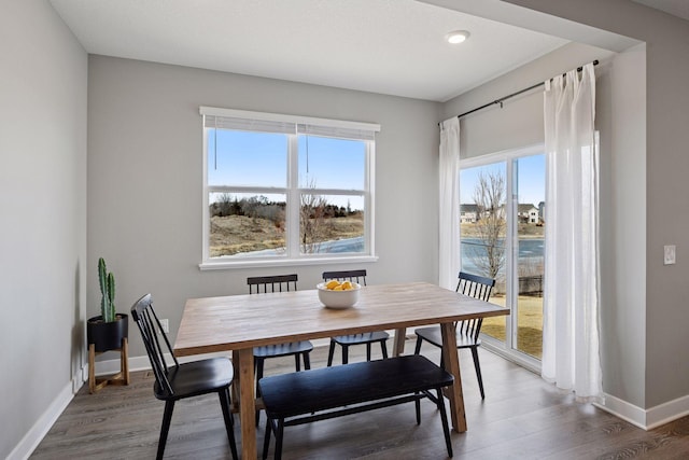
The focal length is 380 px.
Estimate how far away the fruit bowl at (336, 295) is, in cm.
231.1
